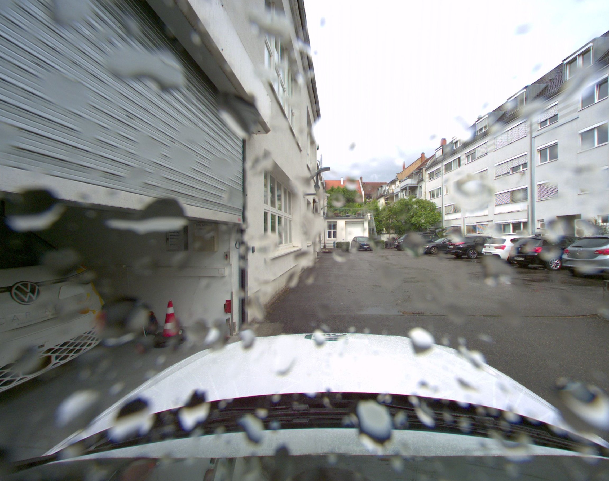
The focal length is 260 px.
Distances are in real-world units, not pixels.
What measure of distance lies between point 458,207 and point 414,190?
15118 mm

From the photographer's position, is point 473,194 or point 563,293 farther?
point 473,194

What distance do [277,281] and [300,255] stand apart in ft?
10.7

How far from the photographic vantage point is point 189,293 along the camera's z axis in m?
4.16

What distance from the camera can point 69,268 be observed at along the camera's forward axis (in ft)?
10.1

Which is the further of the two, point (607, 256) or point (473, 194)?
point (473, 194)

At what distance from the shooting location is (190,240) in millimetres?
3911

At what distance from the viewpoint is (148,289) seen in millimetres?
4259

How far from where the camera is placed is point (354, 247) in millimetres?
27640

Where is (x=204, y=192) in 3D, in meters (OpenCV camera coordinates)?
(-1.09, -0.53, 2.93)

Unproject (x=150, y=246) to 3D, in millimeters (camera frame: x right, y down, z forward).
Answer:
(-2414, 90, 4252)

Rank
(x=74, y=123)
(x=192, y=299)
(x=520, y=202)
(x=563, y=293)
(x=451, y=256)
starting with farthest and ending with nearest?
1. (x=520, y=202)
2. (x=451, y=256)
3. (x=563, y=293)
4. (x=192, y=299)
5. (x=74, y=123)

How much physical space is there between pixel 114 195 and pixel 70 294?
6.14 ft

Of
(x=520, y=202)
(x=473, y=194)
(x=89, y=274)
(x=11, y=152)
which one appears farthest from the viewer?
(x=473, y=194)

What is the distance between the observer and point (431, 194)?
42.2 metres

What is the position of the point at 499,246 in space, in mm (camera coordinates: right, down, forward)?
(10144, 320, 12646)

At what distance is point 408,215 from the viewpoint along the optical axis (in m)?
37.3

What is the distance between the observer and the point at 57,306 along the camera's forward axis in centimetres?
277

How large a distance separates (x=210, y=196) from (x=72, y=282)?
68.1 inches

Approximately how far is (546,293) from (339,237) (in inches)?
1074

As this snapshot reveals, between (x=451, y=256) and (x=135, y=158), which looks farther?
(x=451, y=256)

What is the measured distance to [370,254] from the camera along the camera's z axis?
1992 cm

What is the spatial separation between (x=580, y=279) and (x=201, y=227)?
36.7 feet
